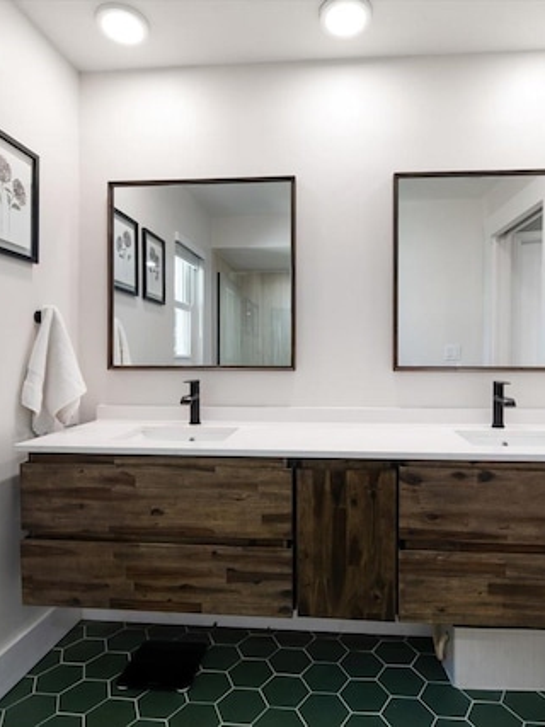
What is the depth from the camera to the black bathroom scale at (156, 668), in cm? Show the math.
Opposite edges: (115, 684), (207, 645)
True span parallel to the image plane ≈ 36.1 cm
Span in pixels = sqrt((207 - 115)^2 + (684 - 645)^2) = 100 px
Focal length ≈ 440 px
Depth = focal length * true span / span in pixels = 440 * 36.1 / 100 = 158.8 cm
